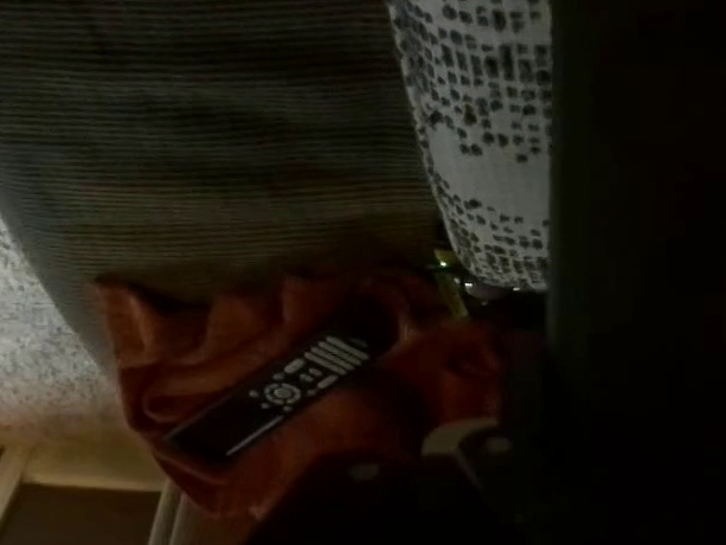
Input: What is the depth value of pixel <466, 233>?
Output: 41.5 cm.
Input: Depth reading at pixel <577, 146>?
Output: 14.5 cm.
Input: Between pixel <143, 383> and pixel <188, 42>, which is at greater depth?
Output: Pixel <143, 383>.
